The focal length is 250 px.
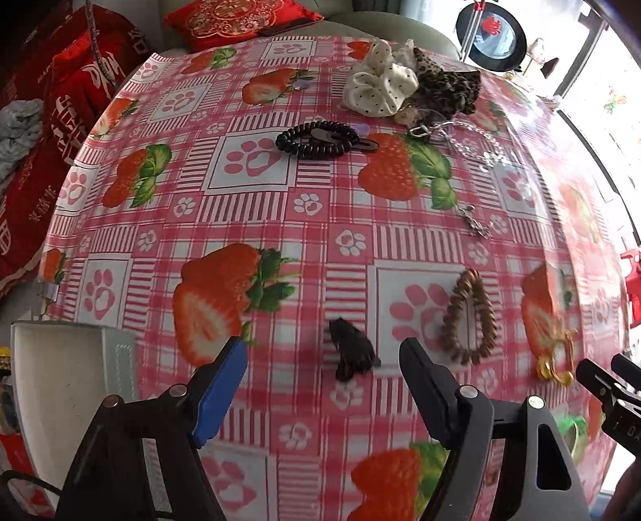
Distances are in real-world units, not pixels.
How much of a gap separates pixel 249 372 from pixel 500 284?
18.6 cm

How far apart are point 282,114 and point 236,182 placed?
89mm

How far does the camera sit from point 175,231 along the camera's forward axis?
168mm

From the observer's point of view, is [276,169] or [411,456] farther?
[276,169]

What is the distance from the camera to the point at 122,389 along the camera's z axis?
0.354ft

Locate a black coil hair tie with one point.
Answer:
[317,140]

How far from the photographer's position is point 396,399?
0.130 meters

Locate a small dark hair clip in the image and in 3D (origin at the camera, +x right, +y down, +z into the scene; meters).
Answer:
(354, 354), at (0.019, 0.051, 0.129)

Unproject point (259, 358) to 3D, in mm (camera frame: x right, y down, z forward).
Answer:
(-36, 58, 138)

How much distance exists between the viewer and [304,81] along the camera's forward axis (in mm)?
236

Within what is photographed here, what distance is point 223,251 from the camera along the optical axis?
162 mm

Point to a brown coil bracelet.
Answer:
[469,317]

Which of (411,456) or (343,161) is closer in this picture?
(411,456)

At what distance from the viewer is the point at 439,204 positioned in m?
0.176

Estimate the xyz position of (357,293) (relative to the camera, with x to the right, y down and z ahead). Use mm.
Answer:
(22, 20, 152)

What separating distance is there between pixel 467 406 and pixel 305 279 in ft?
0.381

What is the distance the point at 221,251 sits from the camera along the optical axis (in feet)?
0.533

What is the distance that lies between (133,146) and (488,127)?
412mm

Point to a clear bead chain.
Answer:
(475, 146)

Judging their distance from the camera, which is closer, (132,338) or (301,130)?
(132,338)

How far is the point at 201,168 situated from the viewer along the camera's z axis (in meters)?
0.190

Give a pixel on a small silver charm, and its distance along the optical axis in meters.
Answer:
[477,223], 0.169 meters

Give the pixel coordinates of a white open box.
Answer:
(58, 371)
